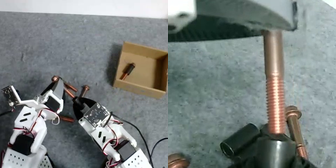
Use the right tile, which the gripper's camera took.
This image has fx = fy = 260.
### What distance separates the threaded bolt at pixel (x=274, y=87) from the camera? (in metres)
The scene depth at the threaded bolt at pixel (x=274, y=87) is 0.121 m.

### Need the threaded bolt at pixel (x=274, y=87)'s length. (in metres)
Along its longest axis, the threaded bolt at pixel (x=274, y=87) measures 0.049 m.

